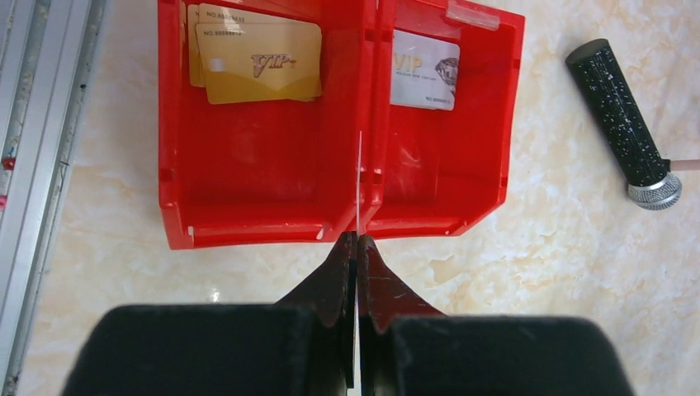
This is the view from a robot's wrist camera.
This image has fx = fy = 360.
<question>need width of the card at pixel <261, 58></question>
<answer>5.4 cm</answer>
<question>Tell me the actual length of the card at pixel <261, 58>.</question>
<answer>8.4 cm</answer>
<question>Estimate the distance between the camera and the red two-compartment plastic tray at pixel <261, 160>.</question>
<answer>27.9 cm</answer>
